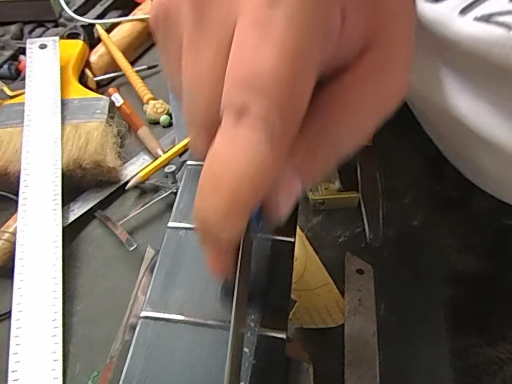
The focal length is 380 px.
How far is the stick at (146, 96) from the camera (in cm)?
39.4
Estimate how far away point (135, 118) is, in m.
0.350
